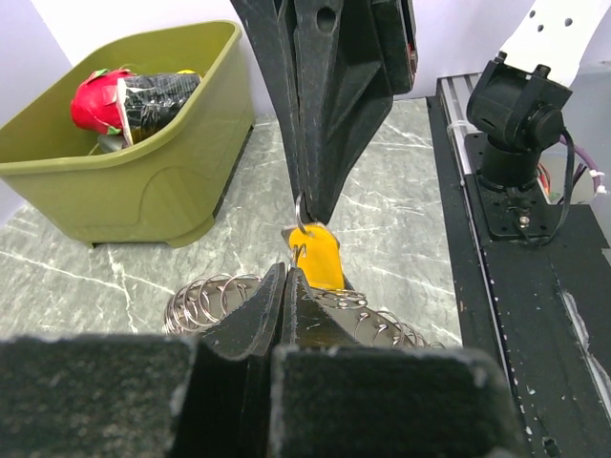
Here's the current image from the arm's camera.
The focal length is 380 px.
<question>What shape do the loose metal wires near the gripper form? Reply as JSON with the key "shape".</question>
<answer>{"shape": "coils"}</answer>
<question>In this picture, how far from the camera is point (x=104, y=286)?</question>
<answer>I'd say 0.489m.</answer>
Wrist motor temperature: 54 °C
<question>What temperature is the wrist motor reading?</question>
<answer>54 °C</answer>
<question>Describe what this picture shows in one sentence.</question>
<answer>A close-up wrist-camera view shows dark gripper fingers and a second black gripper around a yellow-headed item on a metal ring, with wire coils nearby, an olive bin holding a few items on a marble-patterned surface, and another robot arm's base at the right.</answer>
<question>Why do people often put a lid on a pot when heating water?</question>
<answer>A lid traps heat and steam, so the water boils faster.</answer>
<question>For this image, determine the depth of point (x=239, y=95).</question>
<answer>Point (x=239, y=95) sits about 0.593m away.</answer>
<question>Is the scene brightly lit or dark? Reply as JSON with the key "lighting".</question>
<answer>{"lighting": "bright"}</answer>
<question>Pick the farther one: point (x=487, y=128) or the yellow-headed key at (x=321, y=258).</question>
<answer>The farther one is point (x=487, y=128).</answer>
